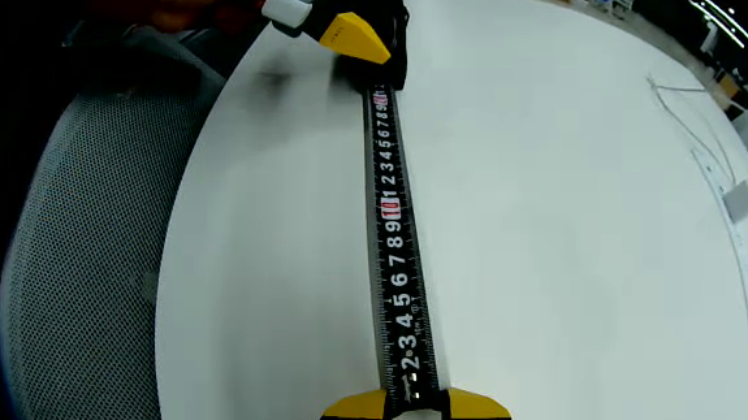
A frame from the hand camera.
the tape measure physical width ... 22 mm.
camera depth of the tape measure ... 118 mm.
